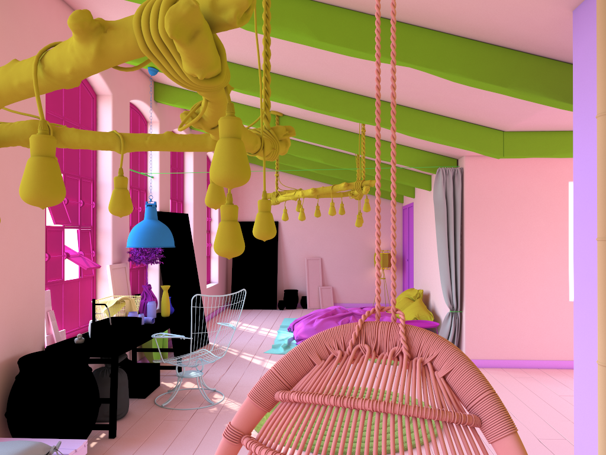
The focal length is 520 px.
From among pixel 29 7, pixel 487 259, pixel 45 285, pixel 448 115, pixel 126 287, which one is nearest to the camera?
pixel 29 7

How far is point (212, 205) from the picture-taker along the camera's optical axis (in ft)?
8.03

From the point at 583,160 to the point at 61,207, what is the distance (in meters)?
4.84

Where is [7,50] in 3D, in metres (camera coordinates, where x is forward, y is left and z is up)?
(4.26, 2.40, 1.49)

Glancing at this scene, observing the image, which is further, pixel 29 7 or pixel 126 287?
pixel 126 287

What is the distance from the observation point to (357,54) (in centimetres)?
371

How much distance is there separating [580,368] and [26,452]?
10.8 ft

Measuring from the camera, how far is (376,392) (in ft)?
3.67

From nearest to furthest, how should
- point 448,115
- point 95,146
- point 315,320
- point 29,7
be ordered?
point 95,146, point 29,7, point 448,115, point 315,320

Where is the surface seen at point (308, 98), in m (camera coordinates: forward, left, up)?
(5.70, -0.05, 1.46)

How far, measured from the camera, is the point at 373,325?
126 cm

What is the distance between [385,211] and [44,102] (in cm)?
963

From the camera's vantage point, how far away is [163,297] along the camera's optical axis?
256 inches

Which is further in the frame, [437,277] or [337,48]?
[437,277]

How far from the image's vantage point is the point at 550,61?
11.8 feet

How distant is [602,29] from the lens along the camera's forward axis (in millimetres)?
2125

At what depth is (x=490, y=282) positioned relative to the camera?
286 inches

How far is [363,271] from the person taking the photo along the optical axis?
13.3 meters

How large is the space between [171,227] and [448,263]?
4247 millimetres

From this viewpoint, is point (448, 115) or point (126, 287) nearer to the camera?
point (448, 115)

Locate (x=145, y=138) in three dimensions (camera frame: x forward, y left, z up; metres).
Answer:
(2.30, 0.69, 0.42)

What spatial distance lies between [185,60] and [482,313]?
22.7 feet

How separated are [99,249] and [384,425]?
232 inches
